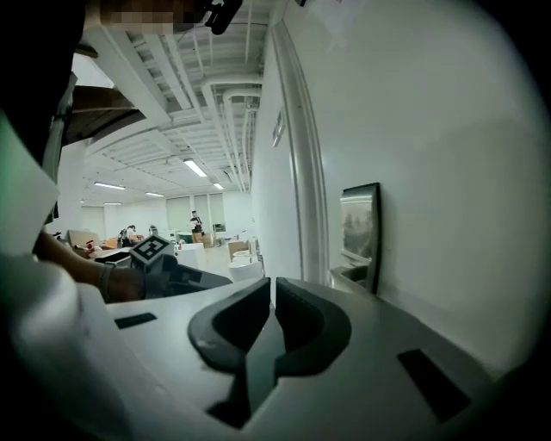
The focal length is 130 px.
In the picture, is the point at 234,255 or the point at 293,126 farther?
the point at 234,255

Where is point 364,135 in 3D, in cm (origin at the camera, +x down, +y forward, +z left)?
(-11.5, 14.4, -12.6)

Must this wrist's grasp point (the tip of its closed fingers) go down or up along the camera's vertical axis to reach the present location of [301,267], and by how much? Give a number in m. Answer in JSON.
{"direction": "down", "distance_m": 0.094}

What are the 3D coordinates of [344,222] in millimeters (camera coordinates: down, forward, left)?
(9, 200, -115)

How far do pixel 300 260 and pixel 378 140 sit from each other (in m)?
0.337

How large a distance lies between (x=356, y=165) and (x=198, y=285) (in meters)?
0.309

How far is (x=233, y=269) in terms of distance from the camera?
2163mm

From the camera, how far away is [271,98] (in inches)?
22.92

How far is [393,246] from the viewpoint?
124 millimetres

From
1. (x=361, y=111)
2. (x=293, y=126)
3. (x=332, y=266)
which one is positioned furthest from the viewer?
(x=293, y=126)

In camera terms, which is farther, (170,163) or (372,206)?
(170,163)

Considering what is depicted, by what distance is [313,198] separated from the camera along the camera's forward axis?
301 millimetres

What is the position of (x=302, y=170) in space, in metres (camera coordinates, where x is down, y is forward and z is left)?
(-0.118, 0.317, -0.070)

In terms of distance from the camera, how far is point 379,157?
131 millimetres

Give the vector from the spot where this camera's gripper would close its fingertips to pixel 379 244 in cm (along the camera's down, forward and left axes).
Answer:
(-1.7, 3.8, -14.6)

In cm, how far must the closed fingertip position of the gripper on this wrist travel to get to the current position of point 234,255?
319.9

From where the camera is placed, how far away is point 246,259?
2.487 metres

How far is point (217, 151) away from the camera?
2.469 metres

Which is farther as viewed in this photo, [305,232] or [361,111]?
[305,232]

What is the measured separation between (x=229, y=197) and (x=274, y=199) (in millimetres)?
4133

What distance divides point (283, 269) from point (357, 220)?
2.029 feet

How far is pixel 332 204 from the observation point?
247mm

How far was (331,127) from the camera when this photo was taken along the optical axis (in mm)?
208

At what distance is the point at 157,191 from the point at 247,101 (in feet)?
16.863

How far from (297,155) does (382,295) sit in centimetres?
34.4

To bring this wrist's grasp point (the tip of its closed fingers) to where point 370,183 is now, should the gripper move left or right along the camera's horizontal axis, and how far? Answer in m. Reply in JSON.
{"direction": "right", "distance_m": 0.138}

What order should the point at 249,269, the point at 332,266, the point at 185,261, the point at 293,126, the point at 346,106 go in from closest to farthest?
the point at 346,106, the point at 332,266, the point at 293,126, the point at 249,269, the point at 185,261
